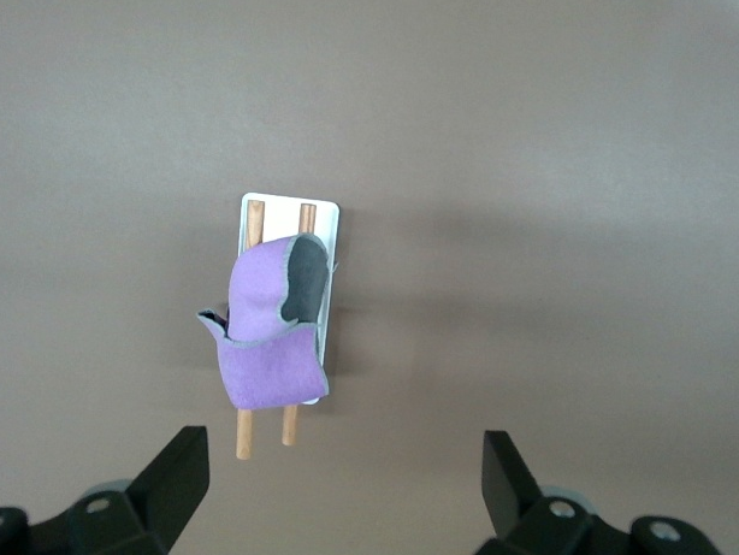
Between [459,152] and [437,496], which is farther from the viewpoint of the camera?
[437,496]

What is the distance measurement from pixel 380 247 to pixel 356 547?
393 mm

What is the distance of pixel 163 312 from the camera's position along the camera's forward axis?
534mm

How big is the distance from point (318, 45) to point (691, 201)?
0.461m

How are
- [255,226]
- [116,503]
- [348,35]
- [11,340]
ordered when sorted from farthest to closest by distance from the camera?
1. [11,340]
2. [348,35]
3. [255,226]
4. [116,503]

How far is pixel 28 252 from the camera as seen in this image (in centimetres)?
51.4

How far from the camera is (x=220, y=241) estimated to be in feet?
1.712

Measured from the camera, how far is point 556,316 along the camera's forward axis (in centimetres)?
55.6

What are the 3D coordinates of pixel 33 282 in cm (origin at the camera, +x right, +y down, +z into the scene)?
(-37.4, 0.5, 52.0)

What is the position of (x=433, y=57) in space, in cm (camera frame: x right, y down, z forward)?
(6.9, -23.5, 49.6)

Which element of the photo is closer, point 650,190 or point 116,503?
point 116,503

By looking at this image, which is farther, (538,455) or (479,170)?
(538,455)

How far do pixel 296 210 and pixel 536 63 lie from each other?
1.003 feet

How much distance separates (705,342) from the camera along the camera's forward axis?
57.2 centimetres

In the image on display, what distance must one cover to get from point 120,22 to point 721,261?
72.5cm

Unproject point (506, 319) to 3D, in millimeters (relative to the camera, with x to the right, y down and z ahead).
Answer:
(163, 50, 554)

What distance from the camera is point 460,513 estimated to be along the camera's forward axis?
1.968 ft

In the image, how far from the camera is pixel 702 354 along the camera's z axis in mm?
574

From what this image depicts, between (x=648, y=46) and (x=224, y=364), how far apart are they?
21.79 inches

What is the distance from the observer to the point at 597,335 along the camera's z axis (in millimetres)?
563

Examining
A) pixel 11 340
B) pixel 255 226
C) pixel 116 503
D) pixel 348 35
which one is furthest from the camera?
pixel 11 340

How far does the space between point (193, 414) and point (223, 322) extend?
6.50 inches

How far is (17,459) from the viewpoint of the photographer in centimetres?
55.8
